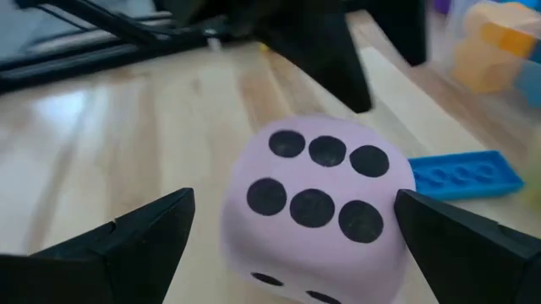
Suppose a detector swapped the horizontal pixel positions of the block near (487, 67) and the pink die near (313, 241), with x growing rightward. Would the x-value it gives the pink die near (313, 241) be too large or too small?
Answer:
too large
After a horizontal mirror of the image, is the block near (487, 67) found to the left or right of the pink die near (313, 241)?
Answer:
left
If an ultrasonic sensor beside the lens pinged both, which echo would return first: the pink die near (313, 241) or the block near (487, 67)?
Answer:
the pink die
